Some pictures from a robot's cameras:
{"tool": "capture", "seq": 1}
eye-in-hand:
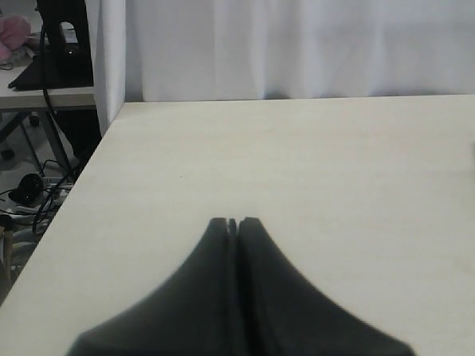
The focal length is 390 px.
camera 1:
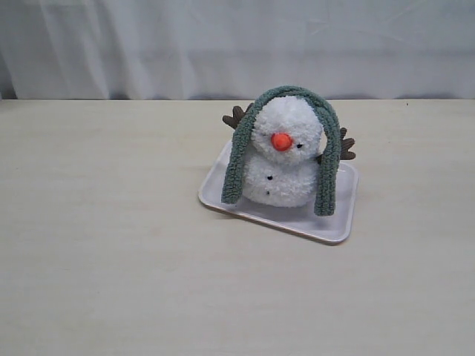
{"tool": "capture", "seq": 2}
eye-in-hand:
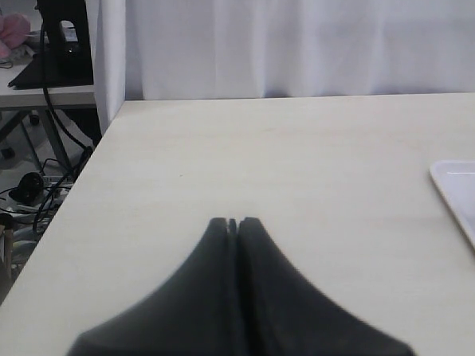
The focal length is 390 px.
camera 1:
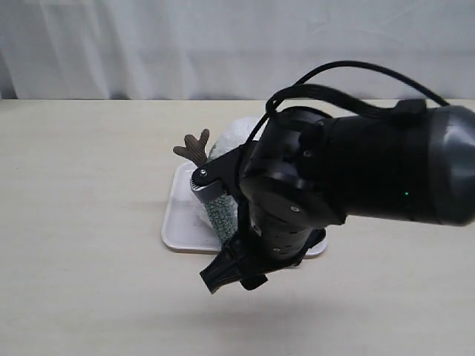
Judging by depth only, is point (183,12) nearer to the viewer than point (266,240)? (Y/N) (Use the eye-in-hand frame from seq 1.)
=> N.
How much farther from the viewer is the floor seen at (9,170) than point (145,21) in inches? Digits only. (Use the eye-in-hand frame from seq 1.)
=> 47.8
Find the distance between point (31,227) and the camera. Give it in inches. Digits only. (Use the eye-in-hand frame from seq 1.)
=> 57.1
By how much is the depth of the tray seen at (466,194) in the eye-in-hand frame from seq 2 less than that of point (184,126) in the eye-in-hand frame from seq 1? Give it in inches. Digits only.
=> 5.1
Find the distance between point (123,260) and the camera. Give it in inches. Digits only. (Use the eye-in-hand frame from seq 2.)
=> 16.6
